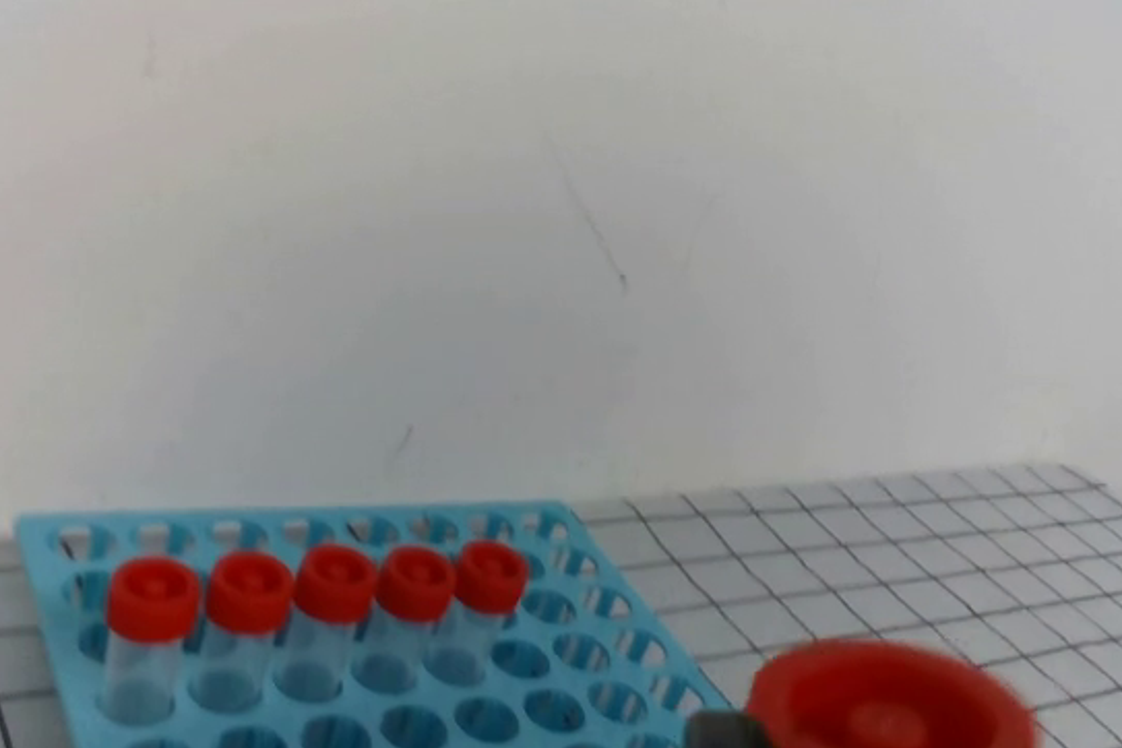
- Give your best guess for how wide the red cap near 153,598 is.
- 3 centimetres
